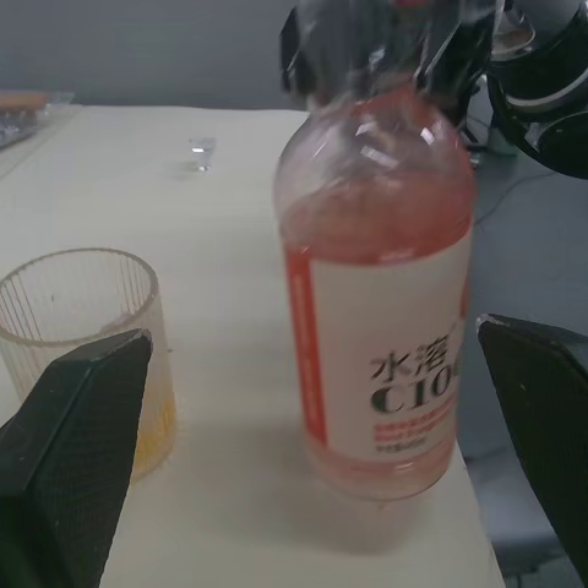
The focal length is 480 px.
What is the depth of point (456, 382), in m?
0.183
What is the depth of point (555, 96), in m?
0.302
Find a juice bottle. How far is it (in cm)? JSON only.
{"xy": [375, 186], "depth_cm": 13.8}
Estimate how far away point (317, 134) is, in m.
0.144
